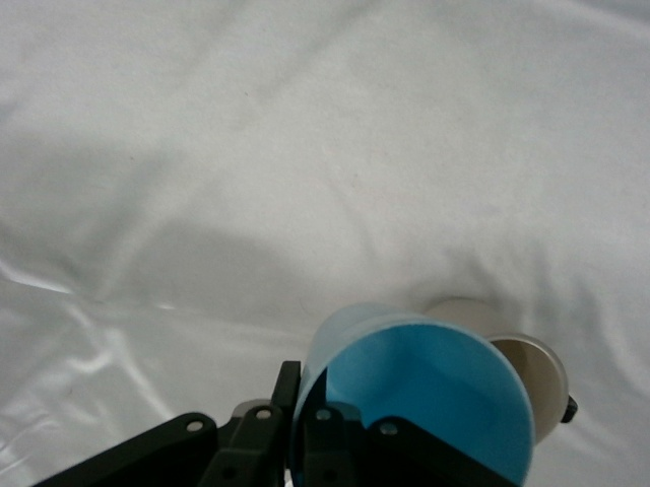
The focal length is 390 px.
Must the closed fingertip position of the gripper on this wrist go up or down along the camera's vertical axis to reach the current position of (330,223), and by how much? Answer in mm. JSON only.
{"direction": "up", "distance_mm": 82}

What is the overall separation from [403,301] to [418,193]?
0.302 feet

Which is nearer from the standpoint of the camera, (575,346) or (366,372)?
(366,372)

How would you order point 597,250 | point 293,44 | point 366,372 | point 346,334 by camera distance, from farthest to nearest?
point 597,250
point 293,44
point 366,372
point 346,334

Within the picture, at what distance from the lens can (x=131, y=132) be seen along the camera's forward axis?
30.1cm

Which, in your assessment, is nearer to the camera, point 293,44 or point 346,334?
point 346,334

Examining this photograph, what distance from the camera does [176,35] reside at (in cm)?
28.9

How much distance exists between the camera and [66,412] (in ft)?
1.135

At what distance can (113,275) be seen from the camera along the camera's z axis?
0.323 m

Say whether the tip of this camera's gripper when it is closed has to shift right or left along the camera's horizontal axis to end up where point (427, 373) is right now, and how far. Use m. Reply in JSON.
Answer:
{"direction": "right", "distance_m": 0.058}

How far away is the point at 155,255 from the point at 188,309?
0.173 ft

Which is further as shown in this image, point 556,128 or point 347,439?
point 556,128

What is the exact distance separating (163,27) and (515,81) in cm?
26.9

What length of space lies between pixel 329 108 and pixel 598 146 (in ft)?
0.713

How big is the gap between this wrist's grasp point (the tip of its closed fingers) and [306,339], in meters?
0.177

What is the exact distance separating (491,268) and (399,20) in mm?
208

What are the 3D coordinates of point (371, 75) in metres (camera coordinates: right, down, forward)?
(0.033, -0.131, 0.298)

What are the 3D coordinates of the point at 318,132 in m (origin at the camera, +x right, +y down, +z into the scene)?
(-0.008, -0.090, 0.305)

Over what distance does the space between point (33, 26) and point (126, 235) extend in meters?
0.163

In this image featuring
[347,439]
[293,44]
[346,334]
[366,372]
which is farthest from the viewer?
[293,44]

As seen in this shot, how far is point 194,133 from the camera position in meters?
0.303

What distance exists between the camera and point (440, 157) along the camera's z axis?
31.1 centimetres

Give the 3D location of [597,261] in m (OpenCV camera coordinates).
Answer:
(0.228, 0.011, 0.331)

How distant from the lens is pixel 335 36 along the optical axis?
292mm

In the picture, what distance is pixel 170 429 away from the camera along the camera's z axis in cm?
10.8

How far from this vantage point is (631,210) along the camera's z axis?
322 millimetres

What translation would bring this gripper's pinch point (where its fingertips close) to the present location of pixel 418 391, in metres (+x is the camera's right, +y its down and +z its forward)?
(0.054, 0.006, 0.023)
